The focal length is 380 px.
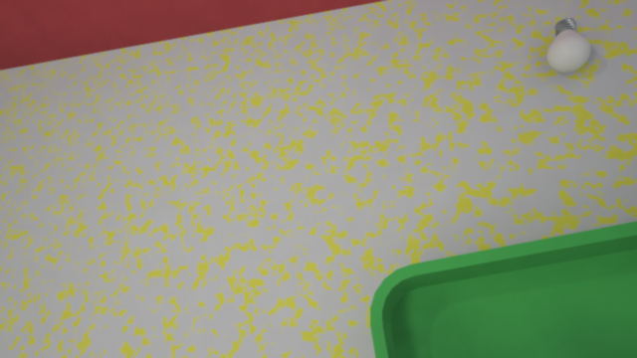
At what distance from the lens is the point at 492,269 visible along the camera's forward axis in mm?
234

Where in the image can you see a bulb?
(567,47)

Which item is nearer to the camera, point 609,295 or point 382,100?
point 609,295

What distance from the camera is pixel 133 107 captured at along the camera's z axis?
1.467 ft

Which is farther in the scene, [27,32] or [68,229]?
[27,32]

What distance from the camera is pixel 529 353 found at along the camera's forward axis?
8.71 inches

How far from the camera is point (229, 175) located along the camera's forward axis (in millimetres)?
356

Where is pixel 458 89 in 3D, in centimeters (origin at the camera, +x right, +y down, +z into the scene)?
(11.8, -7.5, 31.9)

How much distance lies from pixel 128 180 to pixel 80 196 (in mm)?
63

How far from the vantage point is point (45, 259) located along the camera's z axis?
383 millimetres

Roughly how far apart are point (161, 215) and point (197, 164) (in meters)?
0.059

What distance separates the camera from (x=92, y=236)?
377 millimetres

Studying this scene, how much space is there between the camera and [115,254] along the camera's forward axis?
0.357 m

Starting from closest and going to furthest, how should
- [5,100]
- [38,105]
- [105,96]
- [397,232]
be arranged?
[397,232] → [105,96] → [38,105] → [5,100]

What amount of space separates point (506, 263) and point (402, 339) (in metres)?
0.082

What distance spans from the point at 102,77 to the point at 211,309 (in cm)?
36.9

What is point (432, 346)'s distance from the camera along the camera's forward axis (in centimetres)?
23.8

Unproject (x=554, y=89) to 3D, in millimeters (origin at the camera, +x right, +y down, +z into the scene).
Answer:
(183, -70, 292)
